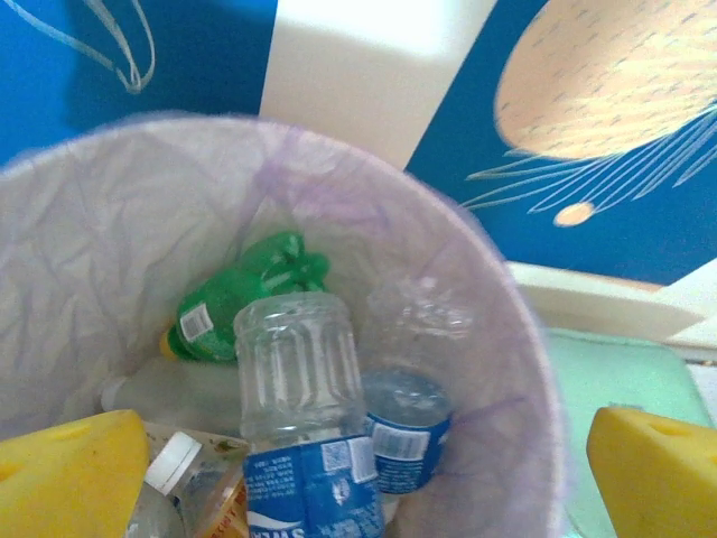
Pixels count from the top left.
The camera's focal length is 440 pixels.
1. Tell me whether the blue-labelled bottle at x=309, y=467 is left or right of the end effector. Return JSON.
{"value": "left"}
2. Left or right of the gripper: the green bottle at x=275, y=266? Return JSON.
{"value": "left"}
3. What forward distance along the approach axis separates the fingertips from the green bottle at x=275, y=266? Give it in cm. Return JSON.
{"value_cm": 18.4}
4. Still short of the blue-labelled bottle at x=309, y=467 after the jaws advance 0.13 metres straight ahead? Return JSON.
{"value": false}
